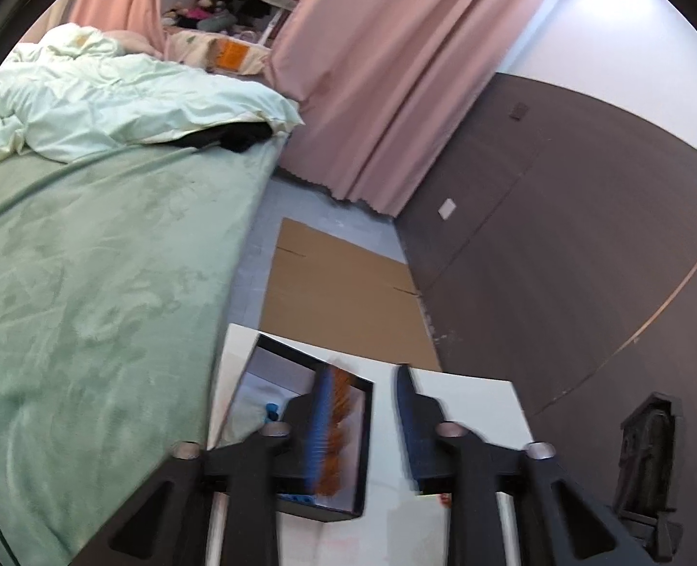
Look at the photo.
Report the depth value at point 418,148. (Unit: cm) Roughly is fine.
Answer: about 144 cm
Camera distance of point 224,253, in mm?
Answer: about 358 mm
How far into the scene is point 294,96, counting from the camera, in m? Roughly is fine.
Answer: about 1.22 m
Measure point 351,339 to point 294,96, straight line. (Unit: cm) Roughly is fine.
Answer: about 114 cm
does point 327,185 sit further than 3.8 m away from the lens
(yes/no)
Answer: no
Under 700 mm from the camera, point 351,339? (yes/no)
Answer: no
